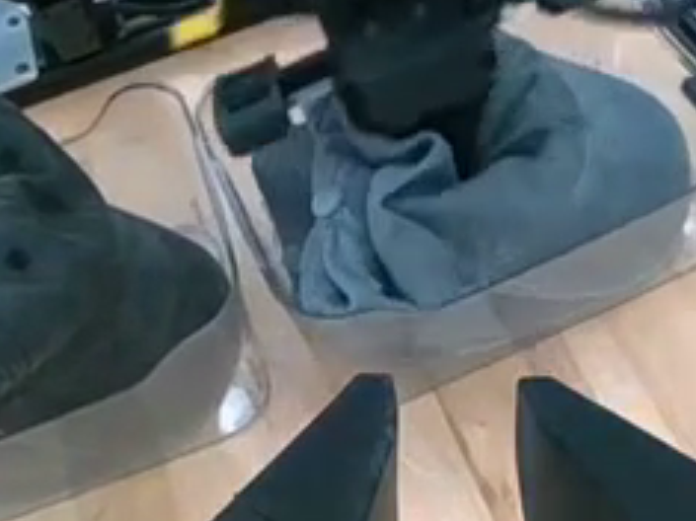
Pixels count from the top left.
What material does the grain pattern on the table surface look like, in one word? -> Wood
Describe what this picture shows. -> Two clear containers sit on a wooden surface, one with a dark cap in it and the other with a blue-grey fabric item that a black device is reaching into, while a pair of black gripper jaws shows at the bottom.
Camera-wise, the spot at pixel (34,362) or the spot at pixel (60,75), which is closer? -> Should be the spot at pixel (34,362).
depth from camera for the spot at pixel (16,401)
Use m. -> It's 0.399 m away.
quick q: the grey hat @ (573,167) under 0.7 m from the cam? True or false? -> true
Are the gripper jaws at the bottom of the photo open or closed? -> The gripper jaws are open.
